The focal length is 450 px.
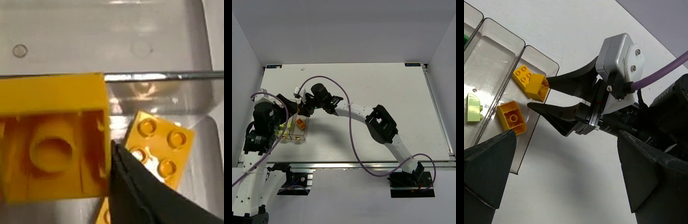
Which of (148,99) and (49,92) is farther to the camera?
(148,99)

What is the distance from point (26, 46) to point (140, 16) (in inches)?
2.82

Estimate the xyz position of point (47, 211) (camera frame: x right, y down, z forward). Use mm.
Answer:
(-35, 53, 238)

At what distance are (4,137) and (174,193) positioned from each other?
4.9 centimetres

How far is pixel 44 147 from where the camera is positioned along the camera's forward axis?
12.6 cm

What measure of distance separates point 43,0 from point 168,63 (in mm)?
85

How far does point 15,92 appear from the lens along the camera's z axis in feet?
0.402

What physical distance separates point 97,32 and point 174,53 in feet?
0.155

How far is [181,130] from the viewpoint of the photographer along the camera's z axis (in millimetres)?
235

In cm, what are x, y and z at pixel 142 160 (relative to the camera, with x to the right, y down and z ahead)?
(1.4, 2.4, 23.1)

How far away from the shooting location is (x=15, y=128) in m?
0.124

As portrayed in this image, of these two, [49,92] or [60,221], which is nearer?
[49,92]

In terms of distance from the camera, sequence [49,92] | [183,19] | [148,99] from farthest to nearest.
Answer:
[183,19], [148,99], [49,92]

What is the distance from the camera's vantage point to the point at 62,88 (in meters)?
0.124

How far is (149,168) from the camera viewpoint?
0.753 ft

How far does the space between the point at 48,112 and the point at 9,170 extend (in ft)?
0.076

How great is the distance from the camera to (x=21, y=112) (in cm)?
11.5

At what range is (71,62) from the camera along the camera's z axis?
263 mm

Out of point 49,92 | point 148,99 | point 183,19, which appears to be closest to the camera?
point 49,92

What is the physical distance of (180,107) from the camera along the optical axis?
0.834 ft

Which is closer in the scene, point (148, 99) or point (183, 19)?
point (148, 99)

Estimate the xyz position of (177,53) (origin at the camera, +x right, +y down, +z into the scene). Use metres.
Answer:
(0.038, -0.035, 0.272)

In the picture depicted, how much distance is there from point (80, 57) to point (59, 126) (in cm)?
14.7
